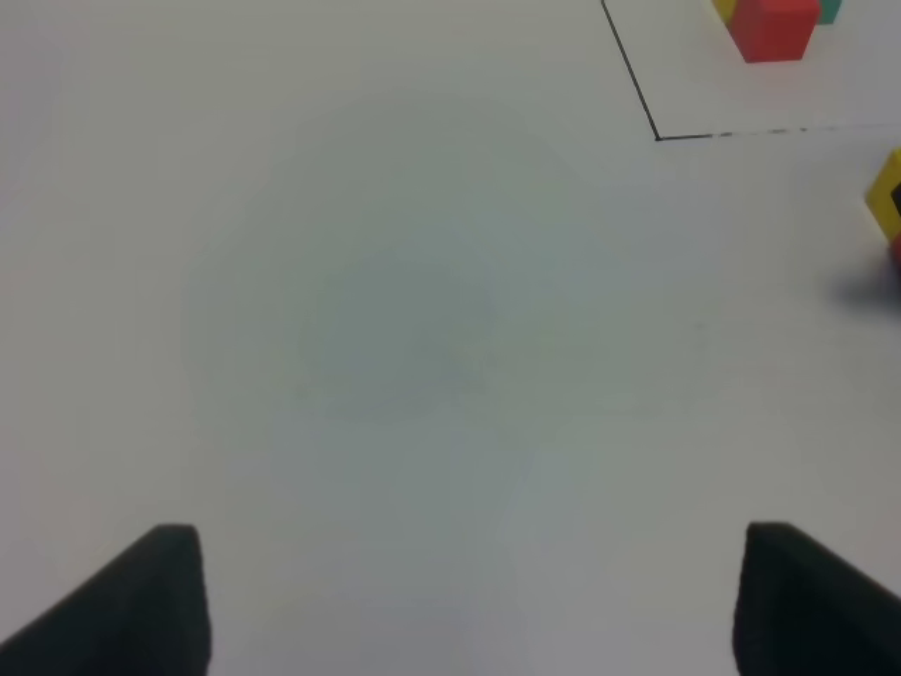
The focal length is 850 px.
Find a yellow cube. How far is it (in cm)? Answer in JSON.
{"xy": [880, 200], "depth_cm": 49.9}
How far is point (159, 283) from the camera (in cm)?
45.4
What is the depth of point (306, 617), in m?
0.35
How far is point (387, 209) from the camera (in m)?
0.49
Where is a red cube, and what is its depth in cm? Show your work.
Location: (770, 28)
Edge pixels: (731, 31), (813, 31)
Span in the image = 813 − 731 = 82 px
Physical span ≈ 5.5 cm
Depth = focal length × physical span / span in the image = 850 × 5.5 / 82 = 57.0 cm
